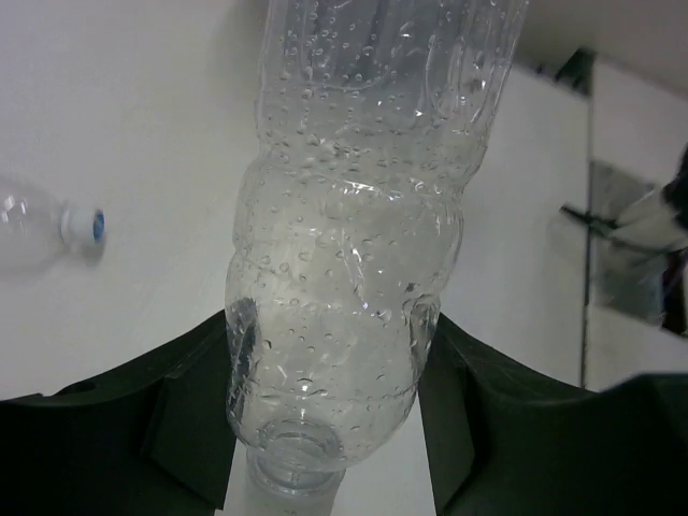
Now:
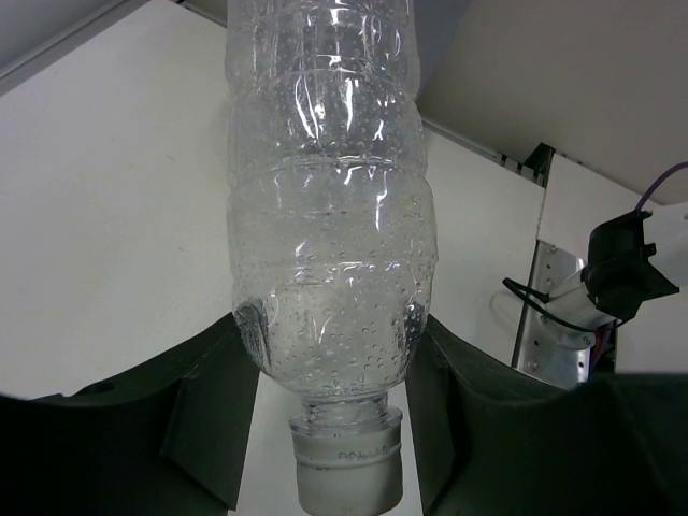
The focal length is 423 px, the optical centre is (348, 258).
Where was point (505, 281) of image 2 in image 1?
[563, 210]
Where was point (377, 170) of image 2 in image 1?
moved
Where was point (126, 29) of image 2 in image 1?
out of view
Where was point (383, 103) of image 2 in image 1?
moved
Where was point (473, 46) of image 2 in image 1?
out of view
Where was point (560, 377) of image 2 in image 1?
[633, 310]
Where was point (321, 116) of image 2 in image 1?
moved
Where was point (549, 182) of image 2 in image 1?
[595, 96]
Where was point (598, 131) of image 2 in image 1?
[652, 30]
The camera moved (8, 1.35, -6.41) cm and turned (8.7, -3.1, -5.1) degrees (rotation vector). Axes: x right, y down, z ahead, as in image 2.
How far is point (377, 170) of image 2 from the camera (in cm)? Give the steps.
Match in image 1: it moved, so can't triangulate
Depth by eye ≈ 10.8 cm
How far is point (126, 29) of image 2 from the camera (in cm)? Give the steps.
Match in image 1: out of view, so can't triangulate
Depth by eye ≈ 61.4 cm
